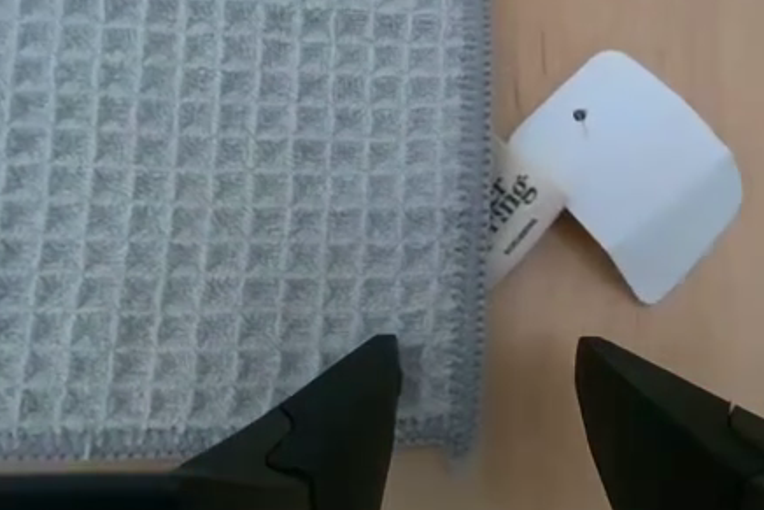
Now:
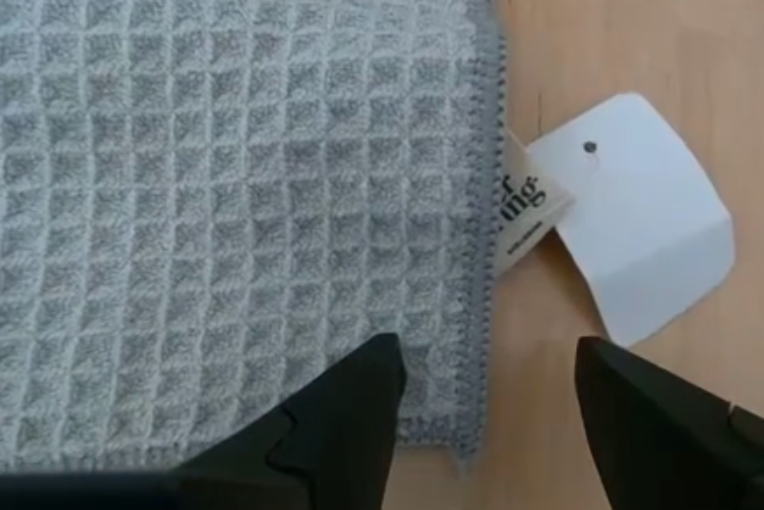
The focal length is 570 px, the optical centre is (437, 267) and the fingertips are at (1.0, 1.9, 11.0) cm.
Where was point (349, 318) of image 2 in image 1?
[344, 316]
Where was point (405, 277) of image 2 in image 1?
[399, 277]
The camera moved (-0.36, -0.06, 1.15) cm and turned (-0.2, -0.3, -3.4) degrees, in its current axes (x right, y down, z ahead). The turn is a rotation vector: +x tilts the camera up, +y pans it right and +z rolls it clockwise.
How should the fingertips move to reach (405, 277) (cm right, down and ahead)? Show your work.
Match in image 1: (399, 277)
Lens distortion: small, but there's too little parallax to triangulate reliably
Depth ≈ 11.1 cm
Right of the camera = (x − centre x) × depth / focal length = (405 − 437) × 11.1 / 570 = -0.6 cm
Down from the camera = (y − centre y) × depth / focal length = (277 − 267) × 11.1 / 570 = 0.2 cm
From the fingertips = (right, down, depth) − fingertips = (-0.6, 0.2, 11.1) − (1.0, 1.9, 11.0) = (-1.6, -1.7, 0.1) cm
Would the fingertips close on that exact spot? maybe
